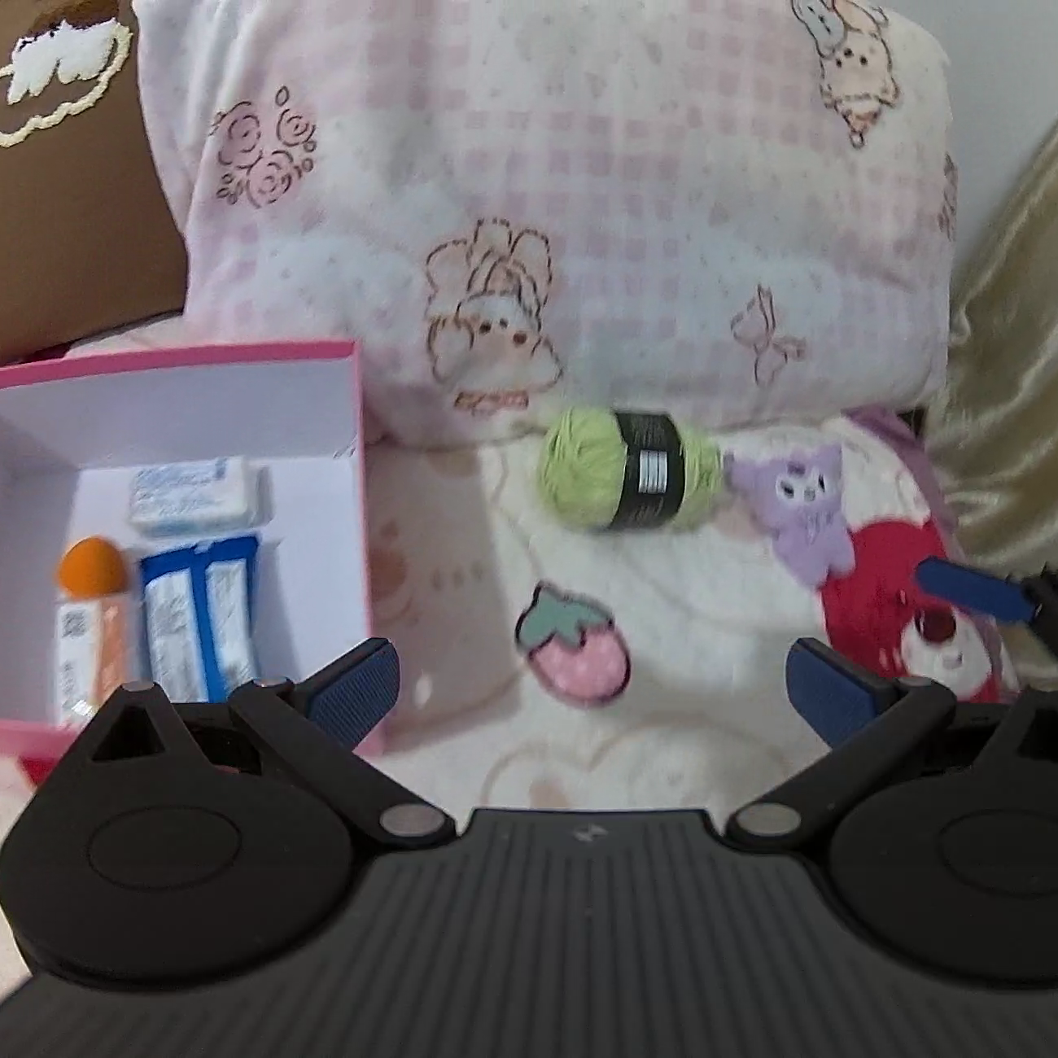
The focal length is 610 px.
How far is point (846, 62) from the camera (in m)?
0.348
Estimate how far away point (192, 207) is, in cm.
28.7
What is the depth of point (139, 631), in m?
0.267
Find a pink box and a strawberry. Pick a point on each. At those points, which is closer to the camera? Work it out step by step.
Pink box: pixel (102, 413), depth ≈ 28.1 cm
Strawberry: pixel (572, 644), depth ≈ 36.4 cm
Compare the depths: 28.1 < 36.4
Answer: pink box
